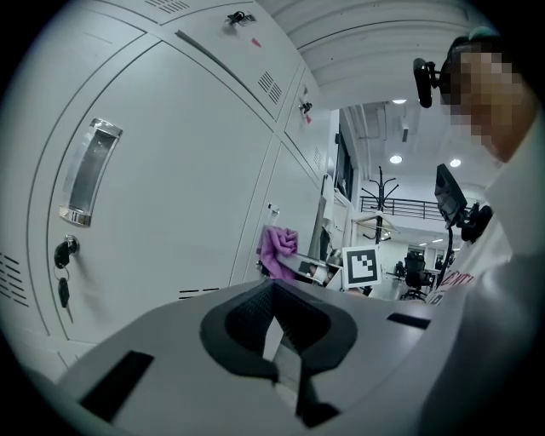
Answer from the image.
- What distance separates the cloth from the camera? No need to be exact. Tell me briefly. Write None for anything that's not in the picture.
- Roughly 9 inches from the viewpoint.
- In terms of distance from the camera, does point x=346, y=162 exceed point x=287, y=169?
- Yes
